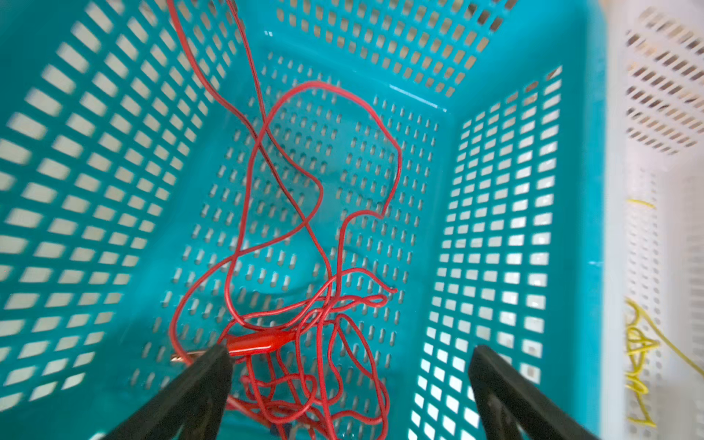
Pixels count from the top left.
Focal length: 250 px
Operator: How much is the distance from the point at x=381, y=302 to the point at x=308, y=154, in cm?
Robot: Around 12.5 cm.
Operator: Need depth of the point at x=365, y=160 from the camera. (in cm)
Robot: Around 21.1 cm.
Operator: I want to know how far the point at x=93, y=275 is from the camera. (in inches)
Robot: Around 5.1 in.
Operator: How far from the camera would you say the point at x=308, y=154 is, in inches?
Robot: Around 7.9 in.
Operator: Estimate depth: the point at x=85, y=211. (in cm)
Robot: Around 11.9 cm.
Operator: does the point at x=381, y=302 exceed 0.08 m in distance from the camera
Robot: Yes.
